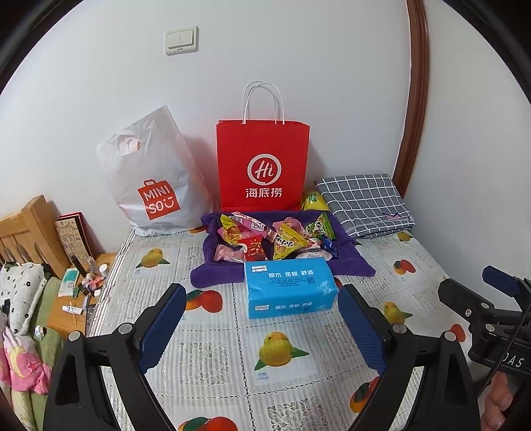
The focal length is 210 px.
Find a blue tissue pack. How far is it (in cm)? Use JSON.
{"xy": [288, 285], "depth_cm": 32.0}
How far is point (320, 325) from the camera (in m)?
0.318
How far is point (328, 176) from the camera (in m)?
0.651
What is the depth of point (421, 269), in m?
0.420
